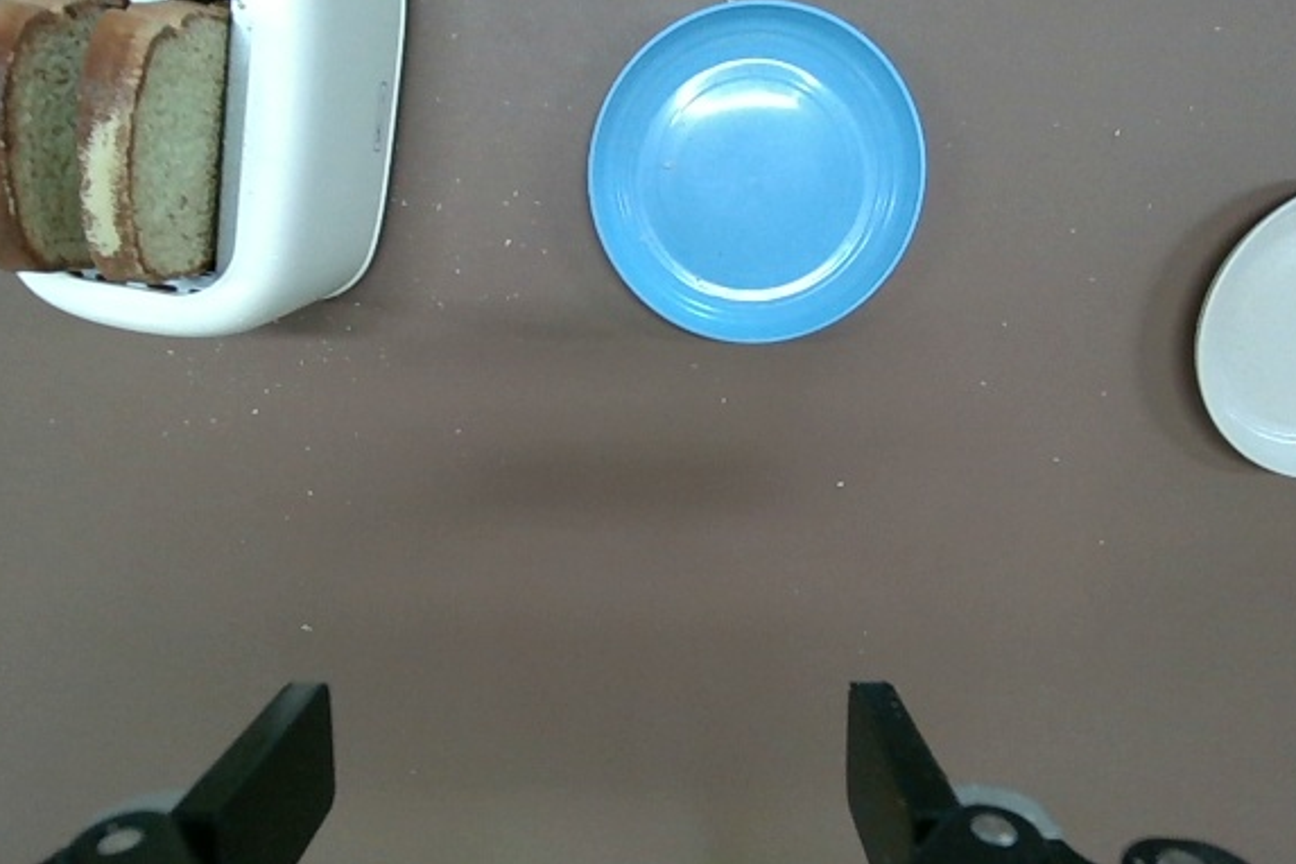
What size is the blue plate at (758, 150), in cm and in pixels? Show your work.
Physical span ≈ 19.7 cm
Edge pixels: (756, 1), (756, 342)
Span in the image = 342 - 1 = 341 px
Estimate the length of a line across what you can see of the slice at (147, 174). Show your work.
Physical span ≈ 10.1 cm
Edge pixels: (141, 279), (157, 3)
Span in the image = √((157 - 141)² + (279 - 3)²) = 276 px
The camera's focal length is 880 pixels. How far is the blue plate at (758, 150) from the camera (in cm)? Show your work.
Depth = focal length × physical span / span in the image = 880 × 19.7 / 341 = 50.8 cm
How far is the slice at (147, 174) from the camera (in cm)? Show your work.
Depth = focal length × physical span / span in the image = 880 × 10.1 / 276 = 32.2 cm
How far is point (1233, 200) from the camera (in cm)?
55.0
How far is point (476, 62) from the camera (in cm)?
51.6
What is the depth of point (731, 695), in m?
0.629
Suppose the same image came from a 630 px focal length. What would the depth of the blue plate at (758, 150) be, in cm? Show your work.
Depth = focal length × physical span / span in the image = 630 × 19.7 / 341 = 36.4 cm
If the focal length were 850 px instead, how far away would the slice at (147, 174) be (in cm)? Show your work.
Depth = focal length × physical span / span in the image = 850 × 10.1 / 276 = 31.1 cm
